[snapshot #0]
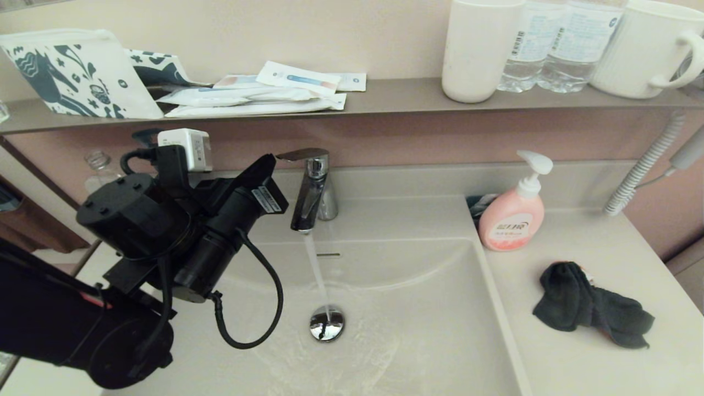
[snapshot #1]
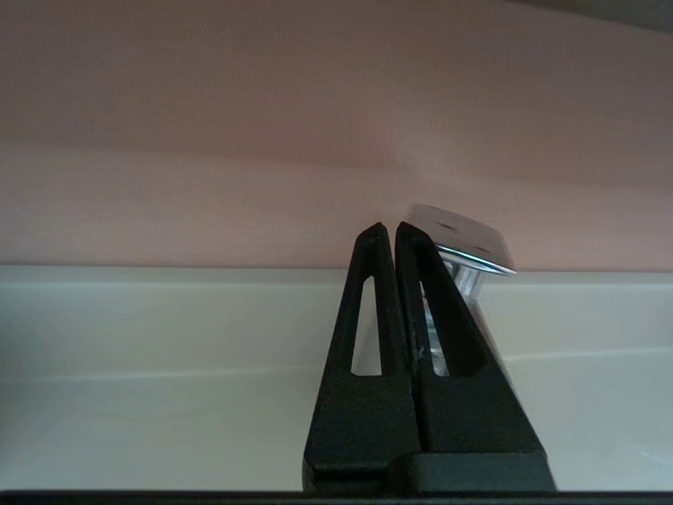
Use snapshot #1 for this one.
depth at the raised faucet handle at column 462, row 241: 19.0 cm
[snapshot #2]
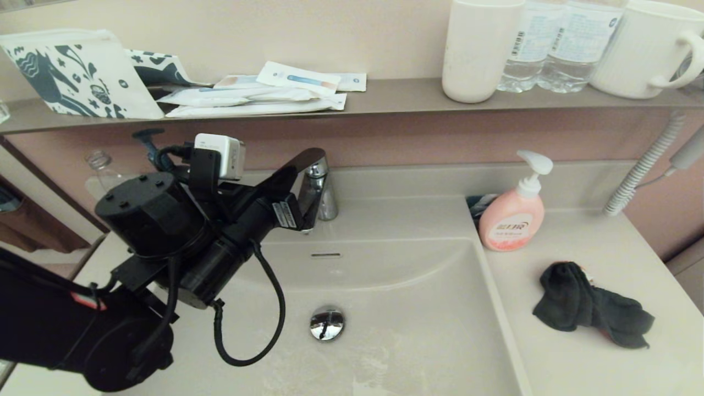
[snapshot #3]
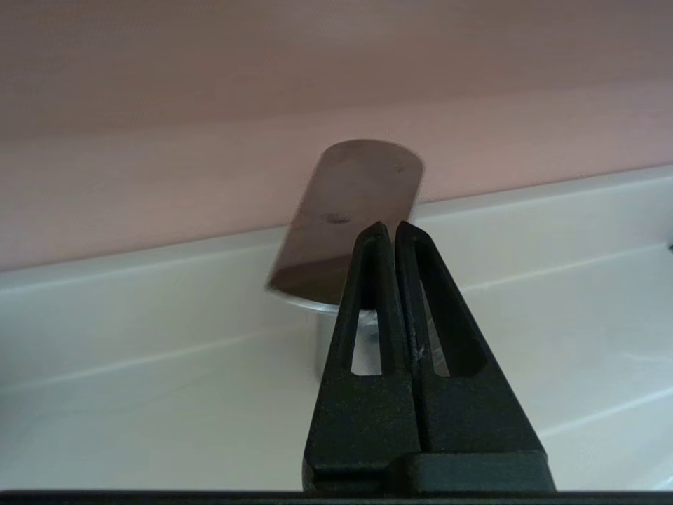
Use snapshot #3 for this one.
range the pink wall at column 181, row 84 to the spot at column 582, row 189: 27.1 cm
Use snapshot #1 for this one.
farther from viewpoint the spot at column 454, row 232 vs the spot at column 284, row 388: the spot at column 284, row 388
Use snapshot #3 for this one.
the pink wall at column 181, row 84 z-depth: 21.7 cm
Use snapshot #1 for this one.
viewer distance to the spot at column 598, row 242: 31.3 cm
